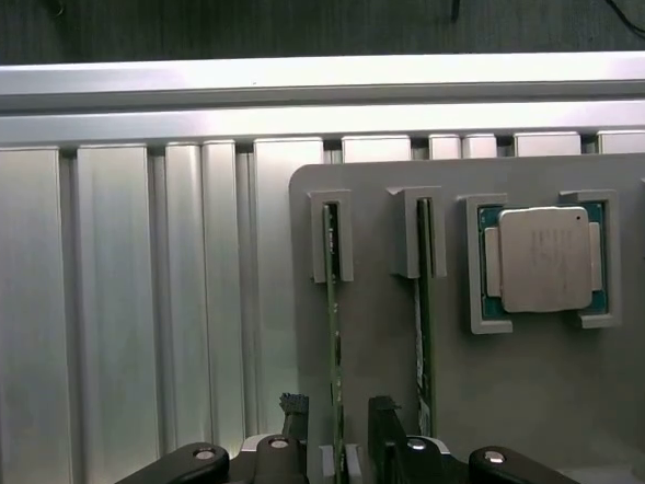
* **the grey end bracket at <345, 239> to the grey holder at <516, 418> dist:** 4 inches
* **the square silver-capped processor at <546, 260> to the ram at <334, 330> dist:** 4 inches
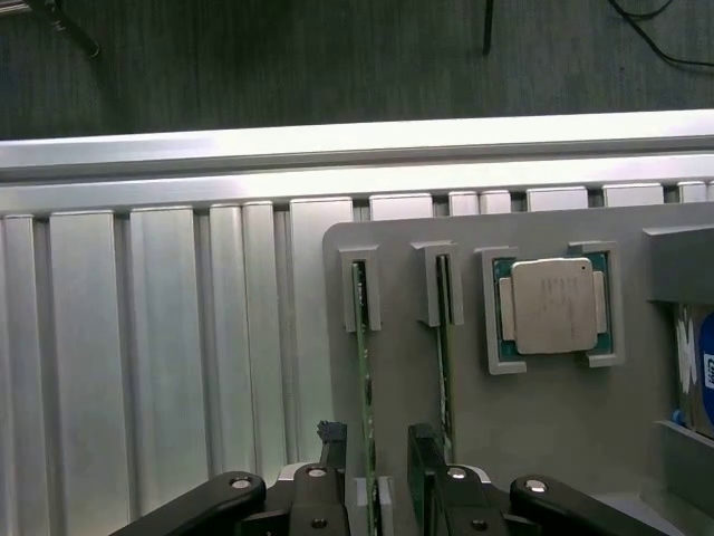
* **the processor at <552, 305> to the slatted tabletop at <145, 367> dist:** 8 inches
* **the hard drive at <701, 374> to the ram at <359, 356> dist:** 6 inches
